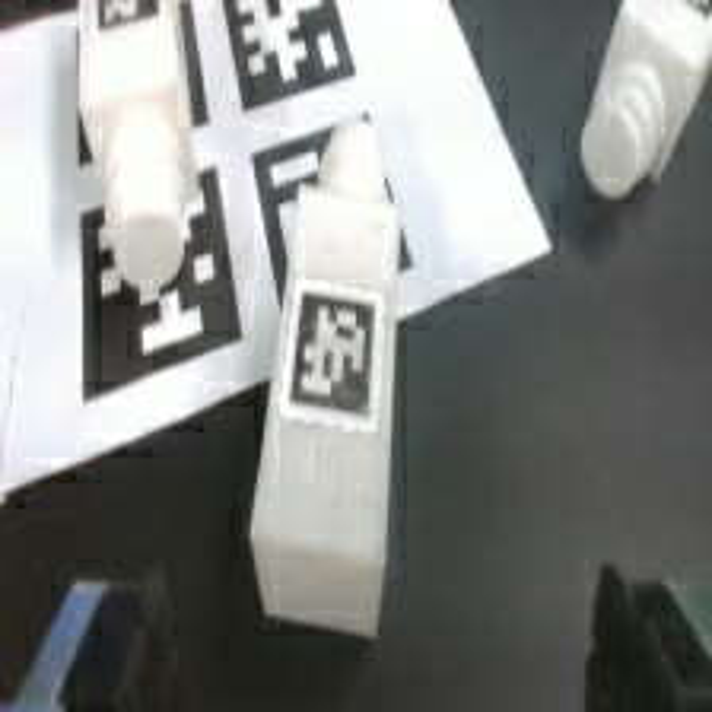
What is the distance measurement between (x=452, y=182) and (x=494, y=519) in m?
0.08

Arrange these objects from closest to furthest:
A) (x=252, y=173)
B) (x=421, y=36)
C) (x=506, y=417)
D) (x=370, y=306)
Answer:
(x=370, y=306), (x=506, y=417), (x=252, y=173), (x=421, y=36)

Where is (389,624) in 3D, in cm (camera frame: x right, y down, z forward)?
(0.8, 4.1, 13.5)

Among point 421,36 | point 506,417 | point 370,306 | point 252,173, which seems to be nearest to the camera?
point 370,306

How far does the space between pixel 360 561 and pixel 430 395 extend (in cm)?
5.7

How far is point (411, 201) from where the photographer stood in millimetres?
187

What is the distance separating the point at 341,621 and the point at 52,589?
0.254 ft

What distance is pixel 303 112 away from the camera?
200 mm

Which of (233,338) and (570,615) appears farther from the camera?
(233,338)

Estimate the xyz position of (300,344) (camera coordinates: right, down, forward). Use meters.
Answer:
(-0.015, -0.001, 0.127)

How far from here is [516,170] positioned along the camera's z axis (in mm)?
195

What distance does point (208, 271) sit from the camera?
0.562 ft

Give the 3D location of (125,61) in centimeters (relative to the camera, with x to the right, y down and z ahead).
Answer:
(-7.5, -5.2, 16.0)

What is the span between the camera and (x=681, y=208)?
19.2cm

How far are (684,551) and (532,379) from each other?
0.05 metres

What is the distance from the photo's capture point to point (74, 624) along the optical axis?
73mm

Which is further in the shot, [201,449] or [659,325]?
[659,325]

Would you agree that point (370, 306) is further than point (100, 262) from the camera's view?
No

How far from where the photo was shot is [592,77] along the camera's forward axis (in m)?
0.21

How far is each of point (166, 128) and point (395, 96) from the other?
0.09 metres

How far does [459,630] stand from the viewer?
0.444ft

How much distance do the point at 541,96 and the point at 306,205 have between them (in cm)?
11.8

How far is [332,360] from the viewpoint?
0.414 feet
